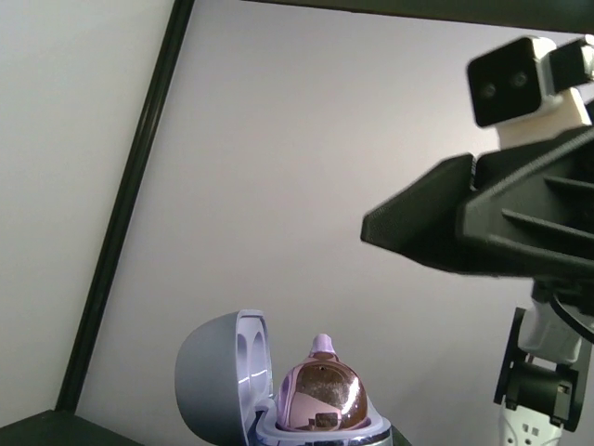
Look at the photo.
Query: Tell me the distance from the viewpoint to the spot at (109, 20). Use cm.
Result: 75.3 centimetres.
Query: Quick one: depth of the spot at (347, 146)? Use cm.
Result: 77.1 centimetres.
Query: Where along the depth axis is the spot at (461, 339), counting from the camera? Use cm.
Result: 67.1 centimetres.
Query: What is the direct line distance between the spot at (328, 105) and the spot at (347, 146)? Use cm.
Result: 9.4 centimetres.
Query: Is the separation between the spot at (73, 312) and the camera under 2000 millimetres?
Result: Yes.
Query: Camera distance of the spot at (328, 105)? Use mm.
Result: 794 millimetres.
